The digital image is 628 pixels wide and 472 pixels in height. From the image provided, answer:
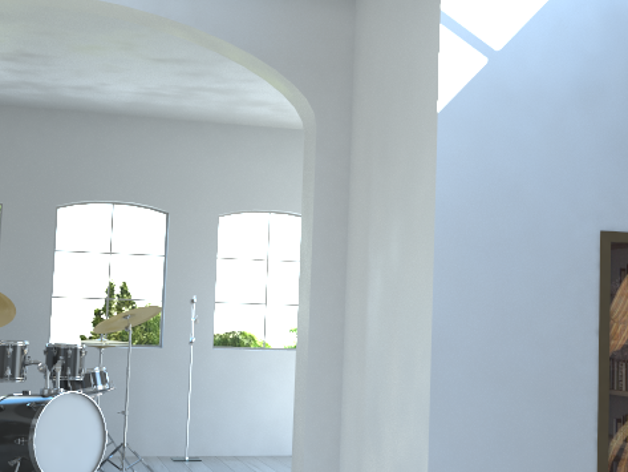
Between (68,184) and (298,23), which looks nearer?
(298,23)

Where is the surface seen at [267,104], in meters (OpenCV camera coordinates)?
(-0.37, -1.07, 9.63)

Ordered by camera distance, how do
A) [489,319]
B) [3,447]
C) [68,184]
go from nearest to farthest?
[489,319]
[3,447]
[68,184]

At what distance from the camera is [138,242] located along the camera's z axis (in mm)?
10545

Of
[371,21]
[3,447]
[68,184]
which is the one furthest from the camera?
[68,184]

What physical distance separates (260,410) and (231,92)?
3008mm

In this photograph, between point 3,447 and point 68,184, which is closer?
point 3,447

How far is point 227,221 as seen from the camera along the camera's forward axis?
35.2ft

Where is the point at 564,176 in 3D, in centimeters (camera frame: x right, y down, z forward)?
(95, -23, 441)

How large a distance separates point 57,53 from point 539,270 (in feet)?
15.5

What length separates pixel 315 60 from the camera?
5.54m

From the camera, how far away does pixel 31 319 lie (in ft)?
33.5

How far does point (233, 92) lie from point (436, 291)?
5203 millimetres

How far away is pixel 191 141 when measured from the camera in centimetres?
1059

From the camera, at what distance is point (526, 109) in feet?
14.4

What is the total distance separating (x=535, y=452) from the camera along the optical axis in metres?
4.32

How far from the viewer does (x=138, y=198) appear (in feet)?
34.3

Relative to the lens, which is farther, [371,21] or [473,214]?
[371,21]

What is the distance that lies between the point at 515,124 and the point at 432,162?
35 centimetres

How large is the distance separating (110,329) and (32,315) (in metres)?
1.71

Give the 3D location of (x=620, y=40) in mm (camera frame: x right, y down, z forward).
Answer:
(1197, -763, 4500)

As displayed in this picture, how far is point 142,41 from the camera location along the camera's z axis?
7620 millimetres

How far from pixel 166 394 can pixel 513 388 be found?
6474mm
